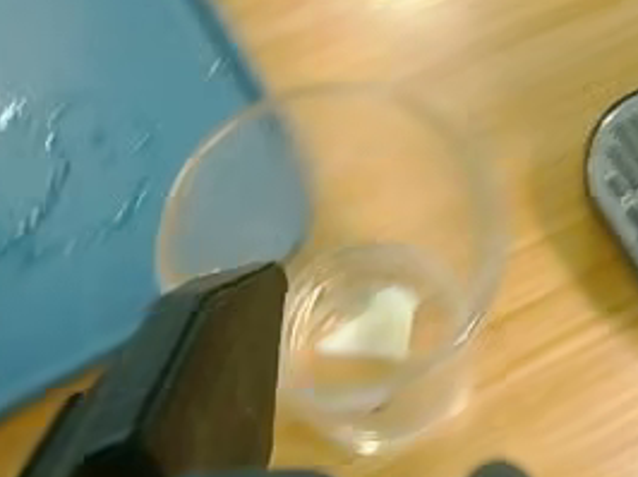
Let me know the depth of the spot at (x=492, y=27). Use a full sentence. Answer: The scene depth at the spot at (x=492, y=27) is 270 mm.
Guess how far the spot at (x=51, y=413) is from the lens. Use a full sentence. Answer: Judging by eye, the spot at (x=51, y=413) is 233 mm from the camera.
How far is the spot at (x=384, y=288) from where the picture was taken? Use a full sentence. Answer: The camera sees the spot at (x=384, y=288) at a depth of 232 mm.
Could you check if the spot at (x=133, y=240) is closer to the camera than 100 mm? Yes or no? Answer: No
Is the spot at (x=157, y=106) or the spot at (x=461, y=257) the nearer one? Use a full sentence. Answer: Between the spot at (x=157, y=106) and the spot at (x=461, y=257), the one more in the foreground is the spot at (x=461, y=257).
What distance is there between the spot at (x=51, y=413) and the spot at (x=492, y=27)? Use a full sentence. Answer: The 3D distance between the spot at (x=51, y=413) and the spot at (x=492, y=27) comes to 199 mm.
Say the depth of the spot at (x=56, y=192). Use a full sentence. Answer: From where the picture was taken, the spot at (x=56, y=192) is about 264 mm away.
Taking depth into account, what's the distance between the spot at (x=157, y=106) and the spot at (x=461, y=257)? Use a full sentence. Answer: Going straight from the spot at (x=157, y=106) to the spot at (x=461, y=257) covers 119 mm.
